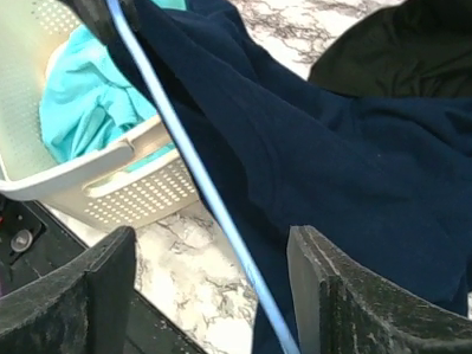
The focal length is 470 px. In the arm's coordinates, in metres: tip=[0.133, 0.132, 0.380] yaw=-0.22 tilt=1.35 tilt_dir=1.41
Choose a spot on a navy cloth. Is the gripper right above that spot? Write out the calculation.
Navy cloth: pixel (438, 192)
Spot straight below the gripper: (322, 347)
Error right in the picture ≈ 0.133 m
Error up in the picture ≈ 0.135 m
Picture right, in the arm's axes = (cos(yaw), sin(yaw)) = (cos(-0.22), sin(-0.22)) = (0.976, -0.218)
Picture up, in the arm's axes = (-sin(yaw), cos(yaw)) = (0.218, 0.976)
Move = error right × picture right + error up × picture up = 0.133 × (0.976, -0.218) + 0.135 × (0.218, 0.976) = (0.159, 0.103) m
New position = tip + move = (0.133, 0.132) + (0.159, 0.103) = (0.292, 0.235) m
Distance to move = √(0.159² + 0.103²) = 0.189 m
Lined up (within 0.02 m)? 0.189 ≥ 0.02, so no
